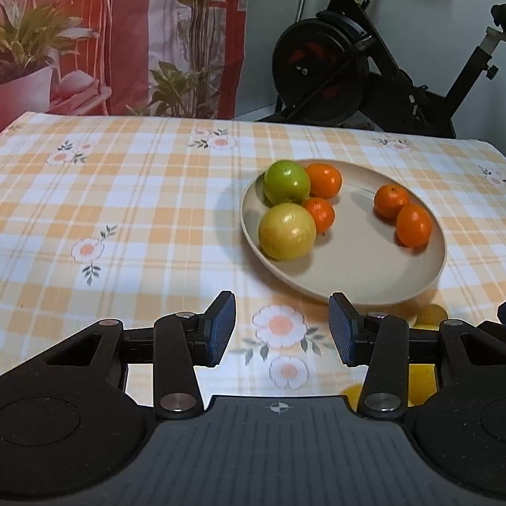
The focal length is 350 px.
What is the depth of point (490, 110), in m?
1.203
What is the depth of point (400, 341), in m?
0.087
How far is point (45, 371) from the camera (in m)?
0.061
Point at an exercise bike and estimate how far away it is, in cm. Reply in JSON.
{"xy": [324, 80], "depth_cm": 133.0}
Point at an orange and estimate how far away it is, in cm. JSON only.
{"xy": [391, 197], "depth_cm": 33.8}
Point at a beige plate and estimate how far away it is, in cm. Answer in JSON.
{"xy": [358, 258], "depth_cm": 30.5}
